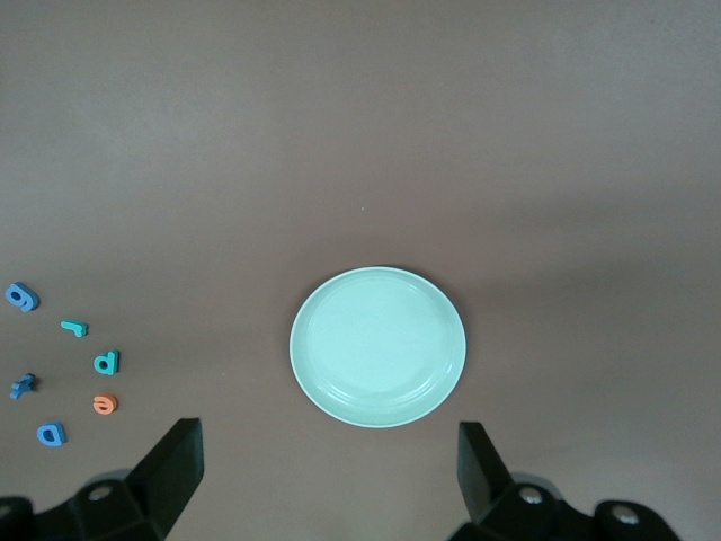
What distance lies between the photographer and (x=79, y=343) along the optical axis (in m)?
0.523

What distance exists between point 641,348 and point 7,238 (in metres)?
0.739

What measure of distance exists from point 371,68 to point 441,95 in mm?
74

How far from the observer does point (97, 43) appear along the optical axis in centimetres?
43.0

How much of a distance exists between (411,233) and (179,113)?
0.272 meters

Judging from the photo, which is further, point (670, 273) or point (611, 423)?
point (611, 423)

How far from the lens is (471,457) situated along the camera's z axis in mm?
129

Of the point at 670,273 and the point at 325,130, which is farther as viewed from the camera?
the point at 670,273

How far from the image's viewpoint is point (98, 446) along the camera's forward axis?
564 mm

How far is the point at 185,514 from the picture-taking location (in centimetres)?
59.1

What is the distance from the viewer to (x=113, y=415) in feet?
1.806

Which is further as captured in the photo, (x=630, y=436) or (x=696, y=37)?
(x=630, y=436)

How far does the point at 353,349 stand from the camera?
51.2 centimetres

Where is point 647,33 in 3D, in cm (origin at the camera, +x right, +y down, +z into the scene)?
(27.2, -22.9, 41.4)

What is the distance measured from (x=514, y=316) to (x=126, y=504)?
1.493ft

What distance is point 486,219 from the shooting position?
468mm

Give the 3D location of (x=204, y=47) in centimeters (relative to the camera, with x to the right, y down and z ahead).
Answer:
(-15.7, -22.2, 42.8)
